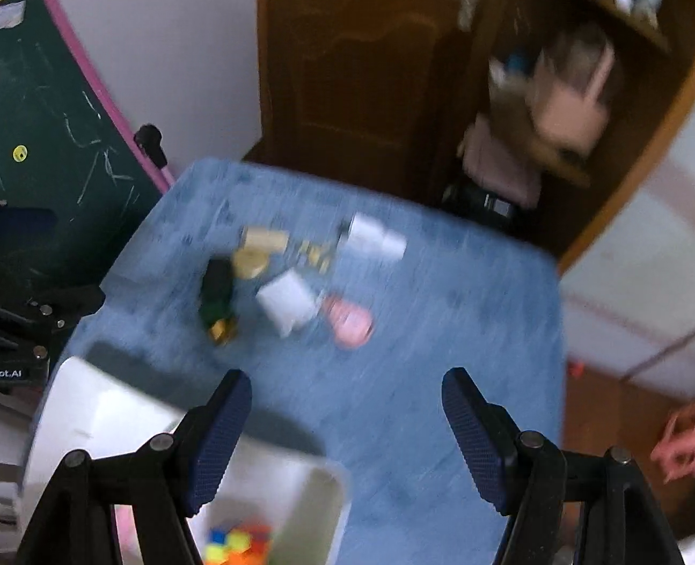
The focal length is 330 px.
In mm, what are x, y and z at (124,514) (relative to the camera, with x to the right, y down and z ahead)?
(-232, 239, 220)

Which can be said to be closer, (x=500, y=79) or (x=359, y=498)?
(x=359, y=498)

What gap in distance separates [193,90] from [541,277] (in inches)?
44.24

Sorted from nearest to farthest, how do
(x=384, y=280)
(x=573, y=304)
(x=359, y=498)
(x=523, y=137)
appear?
(x=359, y=498)
(x=384, y=280)
(x=523, y=137)
(x=573, y=304)

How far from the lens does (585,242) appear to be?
25.23 inches

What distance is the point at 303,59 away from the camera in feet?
3.661

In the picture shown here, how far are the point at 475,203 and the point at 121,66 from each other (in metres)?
1.105

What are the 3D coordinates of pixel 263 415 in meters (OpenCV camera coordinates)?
(-0.088, 0.139, 0.320)

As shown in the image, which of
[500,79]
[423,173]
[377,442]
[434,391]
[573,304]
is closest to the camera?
[377,442]

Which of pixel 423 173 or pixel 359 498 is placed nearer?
pixel 359 498

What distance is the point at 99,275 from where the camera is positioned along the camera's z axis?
49.0 cm

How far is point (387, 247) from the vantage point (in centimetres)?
41.8

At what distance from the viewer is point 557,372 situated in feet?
1.207

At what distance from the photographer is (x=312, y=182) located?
508mm

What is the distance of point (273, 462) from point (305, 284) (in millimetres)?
214

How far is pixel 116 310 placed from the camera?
1.180ft

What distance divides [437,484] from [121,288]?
46.1 cm

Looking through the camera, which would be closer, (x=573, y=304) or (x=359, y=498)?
(x=359, y=498)

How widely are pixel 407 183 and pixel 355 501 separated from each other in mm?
1412

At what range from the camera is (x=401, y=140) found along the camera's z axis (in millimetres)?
1310

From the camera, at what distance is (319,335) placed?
1.232 feet

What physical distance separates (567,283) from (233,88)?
135.0 cm

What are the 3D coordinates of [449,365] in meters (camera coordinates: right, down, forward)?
(0.120, 0.097, 0.368)
